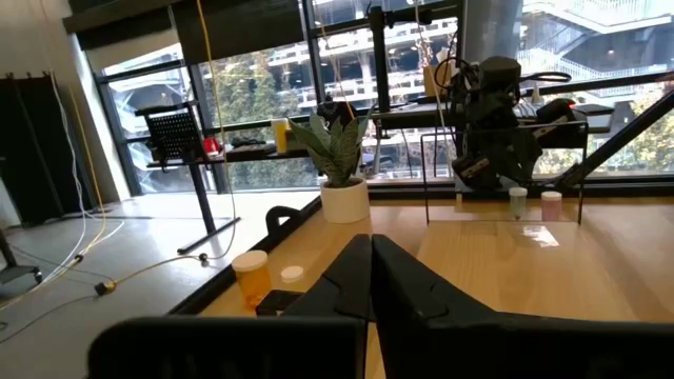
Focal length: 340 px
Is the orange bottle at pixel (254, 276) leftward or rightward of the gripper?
For the orange bottle at pixel (254, 276), it's left.

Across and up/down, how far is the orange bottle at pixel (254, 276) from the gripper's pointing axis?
You'd move 120 mm left and 192 mm down.

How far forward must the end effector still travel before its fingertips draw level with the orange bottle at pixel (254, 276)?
The orange bottle at pixel (254, 276): 274 mm.

